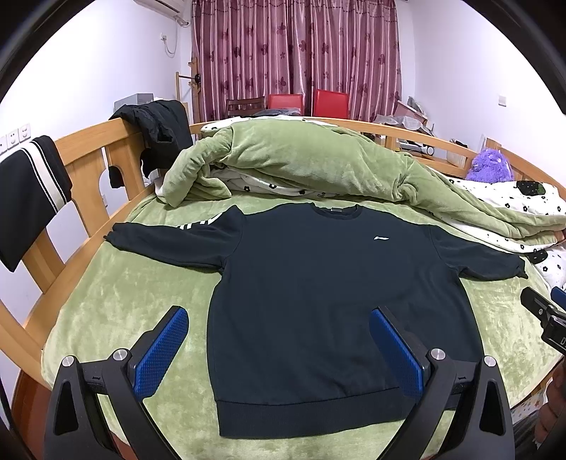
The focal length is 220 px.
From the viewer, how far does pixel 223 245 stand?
0.520m

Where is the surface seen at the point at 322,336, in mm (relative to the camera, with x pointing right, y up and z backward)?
(70, -147, -329)

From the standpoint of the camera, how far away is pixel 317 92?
1800 mm

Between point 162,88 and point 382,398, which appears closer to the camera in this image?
point 382,398

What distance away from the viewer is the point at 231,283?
1.389ft

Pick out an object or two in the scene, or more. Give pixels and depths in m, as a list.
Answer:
- rumpled green quilt [311, 162]: 0.666 m
- black long-sleeved sweatshirt [318, 283]: 0.433 m

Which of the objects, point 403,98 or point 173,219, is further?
point 403,98

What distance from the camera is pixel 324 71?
5.640ft

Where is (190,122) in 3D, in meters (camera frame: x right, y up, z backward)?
(-1.078, 1.491, -2.165)

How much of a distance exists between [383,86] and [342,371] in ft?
8.991

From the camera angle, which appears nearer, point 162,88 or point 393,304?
point 393,304

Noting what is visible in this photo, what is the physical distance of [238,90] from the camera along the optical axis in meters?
1.890

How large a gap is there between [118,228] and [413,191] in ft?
3.478

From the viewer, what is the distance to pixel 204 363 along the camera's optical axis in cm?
29.6

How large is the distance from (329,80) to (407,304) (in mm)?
2370

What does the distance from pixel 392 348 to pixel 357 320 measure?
0.978 ft

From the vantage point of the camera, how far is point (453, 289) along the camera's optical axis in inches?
15.17

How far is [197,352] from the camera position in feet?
1.023
